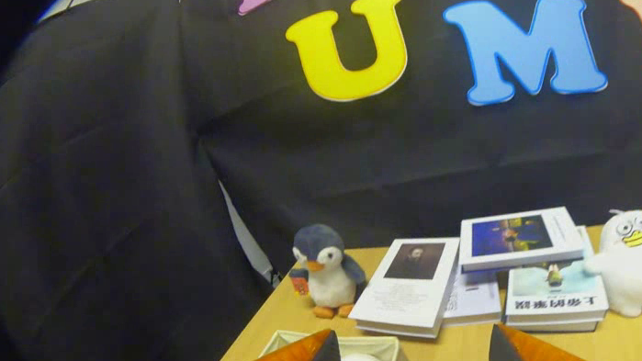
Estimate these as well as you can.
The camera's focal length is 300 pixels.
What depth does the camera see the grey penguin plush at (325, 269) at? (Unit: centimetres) 58.3 cm
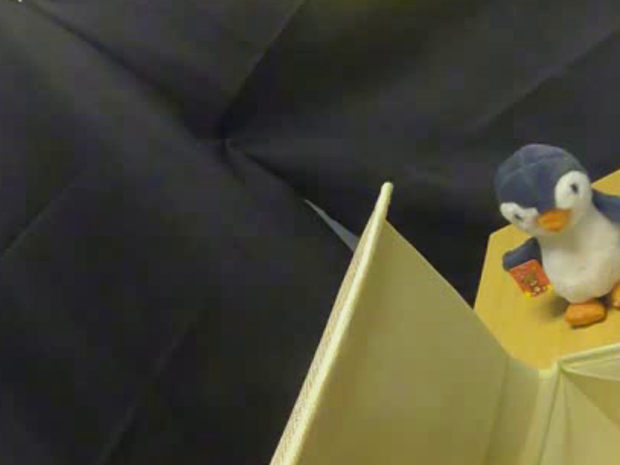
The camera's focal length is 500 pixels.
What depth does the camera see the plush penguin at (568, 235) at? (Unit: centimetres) 48.7 cm
